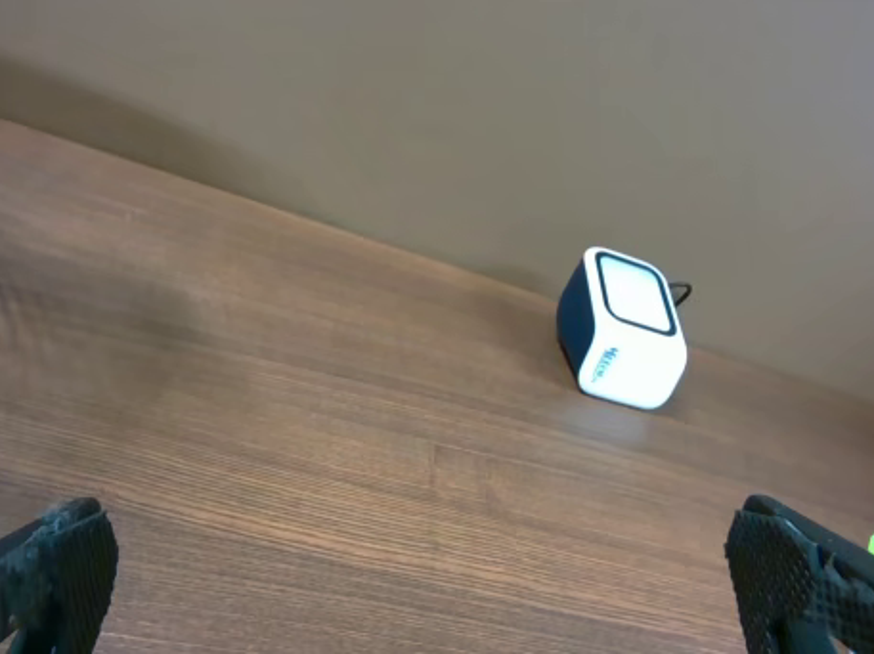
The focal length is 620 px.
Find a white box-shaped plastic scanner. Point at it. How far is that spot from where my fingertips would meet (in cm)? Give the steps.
Where the fingertips would meet: at (419, 531), depth ~ 9.5 cm
White box-shaped plastic scanner: at (626, 329), depth ~ 50.1 cm
Forward = object depth - fingertip depth = 50.1 - 9.5 = 40.6 cm
Right of the fingertips ~ 16.3 cm
Down from the fingertips ~ -1.9 cm
Distance = sqrt(forward**2 + right**2 + down**2) = sqrt(40.6**2 + 16.3**2 + (-1.9)**2) = 43.8 cm
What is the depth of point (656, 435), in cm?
50.6
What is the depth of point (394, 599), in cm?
28.9
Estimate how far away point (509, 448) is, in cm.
41.9
